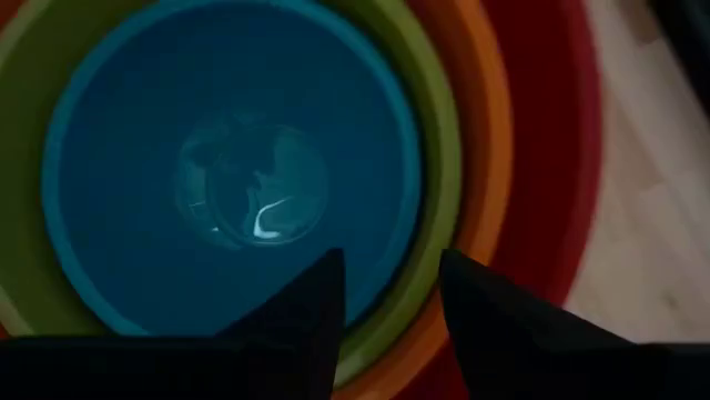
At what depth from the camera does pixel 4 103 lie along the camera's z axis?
5.52 inches

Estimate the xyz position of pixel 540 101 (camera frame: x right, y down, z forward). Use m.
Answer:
(0.060, -0.033, 0.117)

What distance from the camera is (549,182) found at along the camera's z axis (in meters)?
0.114

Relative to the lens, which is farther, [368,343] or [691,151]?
[691,151]

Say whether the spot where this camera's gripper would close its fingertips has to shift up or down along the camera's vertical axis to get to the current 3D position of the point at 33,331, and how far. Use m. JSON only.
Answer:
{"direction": "down", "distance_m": 0.030}

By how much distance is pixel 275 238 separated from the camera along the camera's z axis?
0.180 m

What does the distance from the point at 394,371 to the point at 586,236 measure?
0.238 ft

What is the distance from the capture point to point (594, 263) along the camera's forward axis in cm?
20.5

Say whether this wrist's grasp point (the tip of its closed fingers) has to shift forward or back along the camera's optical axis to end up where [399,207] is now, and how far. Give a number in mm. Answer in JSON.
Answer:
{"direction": "forward", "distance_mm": 29}

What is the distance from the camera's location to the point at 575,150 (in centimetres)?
10.8

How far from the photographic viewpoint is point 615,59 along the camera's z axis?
0.686 ft

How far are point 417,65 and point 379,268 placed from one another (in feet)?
0.250

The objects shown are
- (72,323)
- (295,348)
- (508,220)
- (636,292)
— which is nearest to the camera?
(295,348)

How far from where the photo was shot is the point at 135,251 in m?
0.161

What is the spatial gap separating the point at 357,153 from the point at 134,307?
0.114 metres

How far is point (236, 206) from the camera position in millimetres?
183

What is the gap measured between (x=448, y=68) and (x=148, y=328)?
15.2 centimetres

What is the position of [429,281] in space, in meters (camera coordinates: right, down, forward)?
(0.025, 0.028, 0.125)

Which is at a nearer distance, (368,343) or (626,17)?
(368,343)

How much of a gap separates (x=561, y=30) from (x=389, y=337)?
0.114 meters

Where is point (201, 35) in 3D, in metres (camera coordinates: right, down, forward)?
(-0.067, -0.071, 0.152)

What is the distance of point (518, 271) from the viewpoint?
0.375 feet

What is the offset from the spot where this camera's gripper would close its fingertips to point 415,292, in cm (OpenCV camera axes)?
(1.0, 1.3, 1.6)

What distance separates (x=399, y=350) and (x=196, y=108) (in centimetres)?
14.2

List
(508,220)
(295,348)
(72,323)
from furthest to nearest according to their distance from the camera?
1. (72,323)
2. (508,220)
3. (295,348)

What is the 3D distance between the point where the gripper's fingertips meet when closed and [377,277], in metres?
0.027
